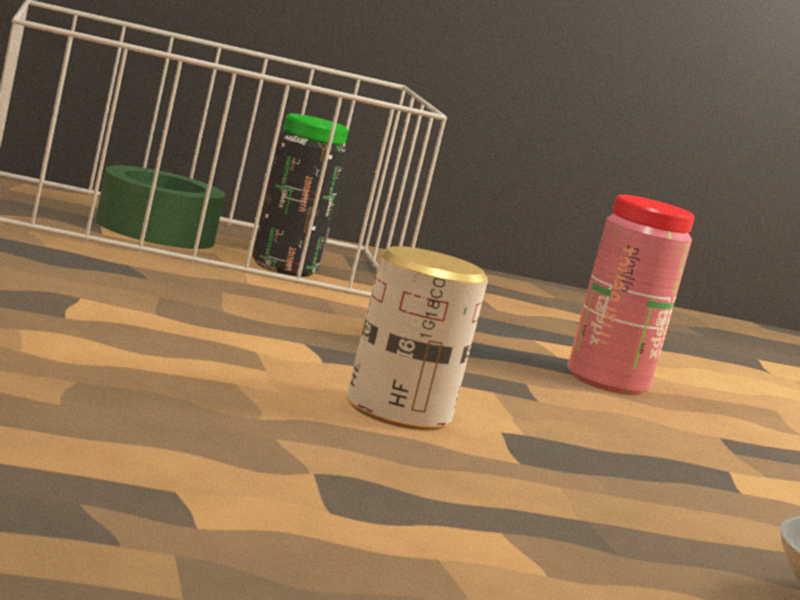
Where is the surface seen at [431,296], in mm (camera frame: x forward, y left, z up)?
(1159, -21, 2)

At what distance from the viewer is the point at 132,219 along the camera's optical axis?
157.7cm

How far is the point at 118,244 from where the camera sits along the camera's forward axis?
4.998 ft

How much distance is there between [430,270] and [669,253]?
0.321m

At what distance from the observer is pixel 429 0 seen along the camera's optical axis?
178.4 cm

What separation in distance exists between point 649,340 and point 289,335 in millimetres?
295

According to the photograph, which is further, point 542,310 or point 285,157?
point 542,310

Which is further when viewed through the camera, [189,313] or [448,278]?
[189,313]

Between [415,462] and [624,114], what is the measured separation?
32.86 inches

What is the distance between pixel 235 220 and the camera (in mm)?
1761

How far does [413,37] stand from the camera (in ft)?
5.871

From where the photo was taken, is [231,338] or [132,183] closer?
[231,338]

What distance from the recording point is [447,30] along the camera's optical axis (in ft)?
5.889

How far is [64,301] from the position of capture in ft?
4.251

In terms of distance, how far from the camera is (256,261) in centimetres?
159.3

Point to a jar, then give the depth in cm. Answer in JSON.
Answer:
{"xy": [299, 195], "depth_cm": 156.3}

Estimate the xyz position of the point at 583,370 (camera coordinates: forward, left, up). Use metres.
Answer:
(1.440, -0.149, -0.057)

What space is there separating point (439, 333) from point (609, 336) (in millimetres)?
296
